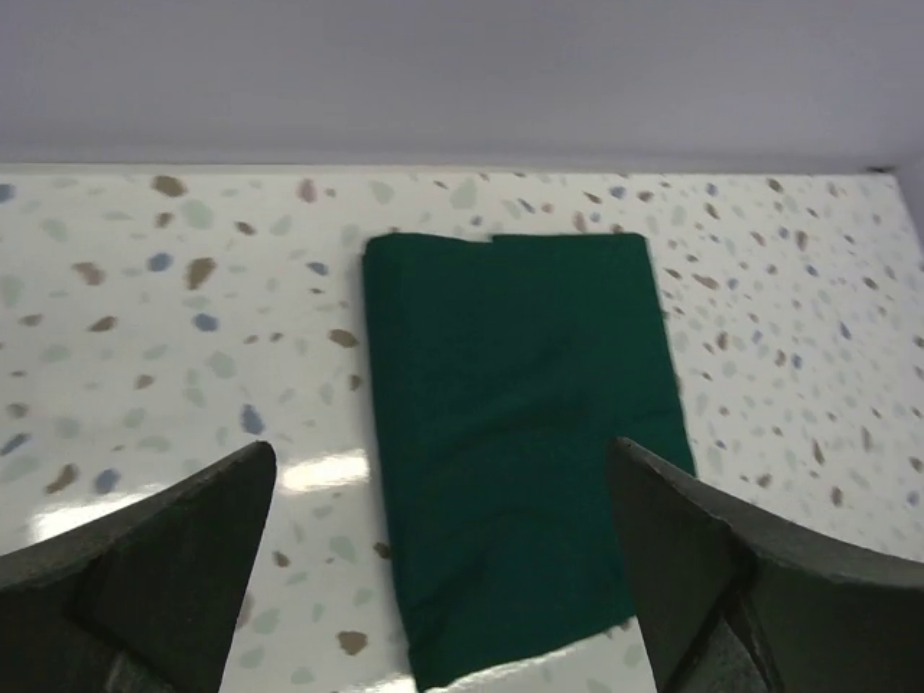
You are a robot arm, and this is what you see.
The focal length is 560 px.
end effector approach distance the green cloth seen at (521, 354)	221mm.
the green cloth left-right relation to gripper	Right.
